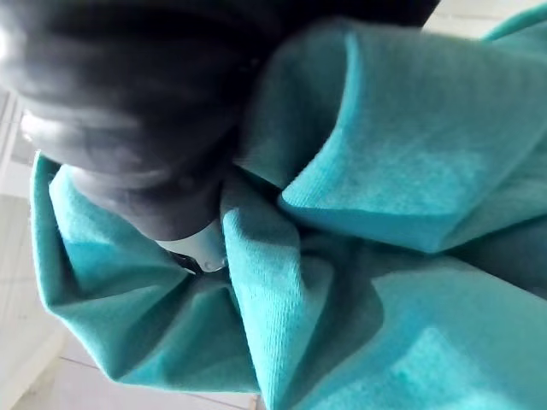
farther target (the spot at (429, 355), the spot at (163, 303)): The spot at (163, 303).
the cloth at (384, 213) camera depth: 2.7 inches.
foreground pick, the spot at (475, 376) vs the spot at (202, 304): The spot at (475, 376).
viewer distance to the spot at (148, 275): 3.5 inches.
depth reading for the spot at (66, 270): 3.4 inches.
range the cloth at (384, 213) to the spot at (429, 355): 1.7 inches.
